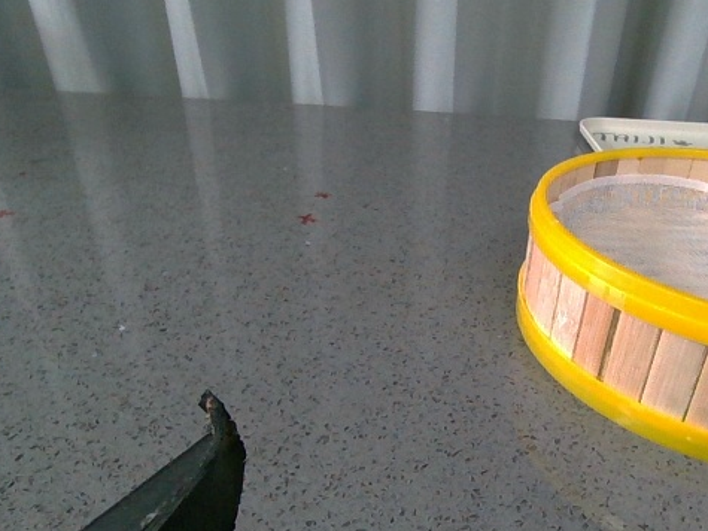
The steamer basket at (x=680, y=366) lies to the gripper's right.
